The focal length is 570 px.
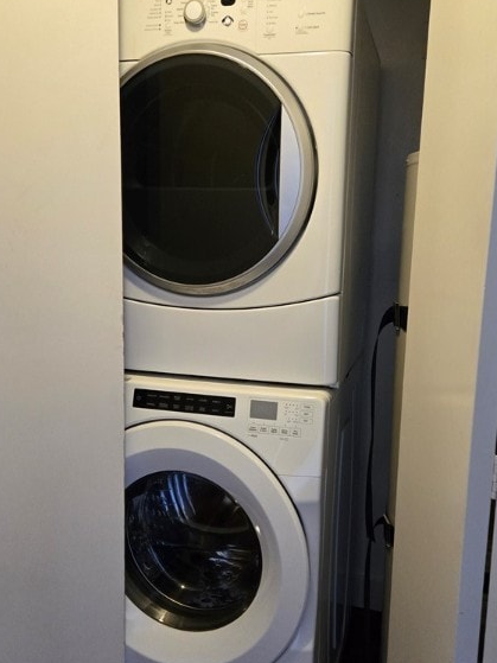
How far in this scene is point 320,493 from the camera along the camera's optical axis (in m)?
1.22

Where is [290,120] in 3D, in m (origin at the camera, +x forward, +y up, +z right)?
(1.19, 0.44, 0.09)

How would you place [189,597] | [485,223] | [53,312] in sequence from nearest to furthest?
1. [485,223]
2. [53,312]
3. [189,597]

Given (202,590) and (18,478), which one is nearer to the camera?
(18,478)

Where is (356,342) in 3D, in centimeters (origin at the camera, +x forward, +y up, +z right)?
(159, -3, 30)

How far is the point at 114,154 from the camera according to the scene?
1.20m

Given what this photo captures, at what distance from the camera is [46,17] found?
1.13 m

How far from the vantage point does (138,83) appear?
4.21ft

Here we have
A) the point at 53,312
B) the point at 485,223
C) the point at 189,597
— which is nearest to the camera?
the point at 485,223

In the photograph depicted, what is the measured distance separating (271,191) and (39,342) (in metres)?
0.58

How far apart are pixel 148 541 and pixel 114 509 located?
0.25 meters

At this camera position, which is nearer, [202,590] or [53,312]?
[53,312]

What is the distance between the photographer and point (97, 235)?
3.97 ft

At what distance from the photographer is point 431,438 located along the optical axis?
0.91 metres

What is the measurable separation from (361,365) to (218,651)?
2.93 ft

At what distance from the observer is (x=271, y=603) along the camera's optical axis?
125 centimetres

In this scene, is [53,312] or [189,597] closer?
[53,312]

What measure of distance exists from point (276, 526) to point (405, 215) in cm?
77

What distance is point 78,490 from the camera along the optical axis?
1250 millimetres

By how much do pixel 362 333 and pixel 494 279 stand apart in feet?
3.43

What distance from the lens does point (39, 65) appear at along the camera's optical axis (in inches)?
44.9

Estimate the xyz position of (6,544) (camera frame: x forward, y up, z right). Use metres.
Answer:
(1.22, -0.45, -0.51)

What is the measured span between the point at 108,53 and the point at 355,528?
1566 millimetres
